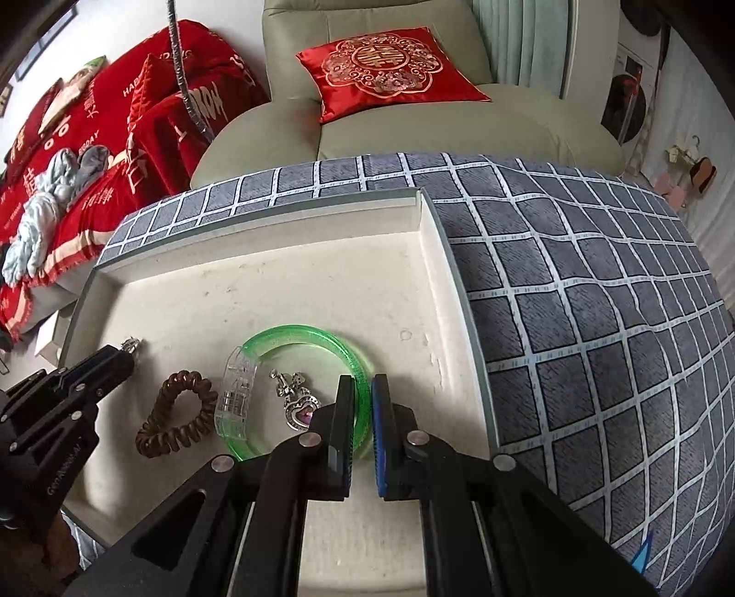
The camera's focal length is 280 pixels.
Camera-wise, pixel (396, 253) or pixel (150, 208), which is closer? pixel (396, 253)
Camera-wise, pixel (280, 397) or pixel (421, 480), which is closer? pixel (421, 480)
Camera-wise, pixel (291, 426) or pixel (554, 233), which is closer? pixel (291, 426)
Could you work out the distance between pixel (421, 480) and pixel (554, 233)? 19.3 cm
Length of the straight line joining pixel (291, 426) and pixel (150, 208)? 31.3 cm
